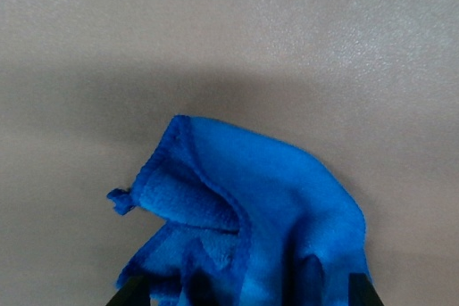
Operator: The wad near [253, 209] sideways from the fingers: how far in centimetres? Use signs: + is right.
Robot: +0.3
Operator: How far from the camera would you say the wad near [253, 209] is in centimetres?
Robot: 14.4
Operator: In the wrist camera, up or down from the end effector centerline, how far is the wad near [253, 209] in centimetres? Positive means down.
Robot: -4.0
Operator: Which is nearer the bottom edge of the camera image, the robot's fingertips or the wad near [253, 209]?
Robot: the robot's fingertips
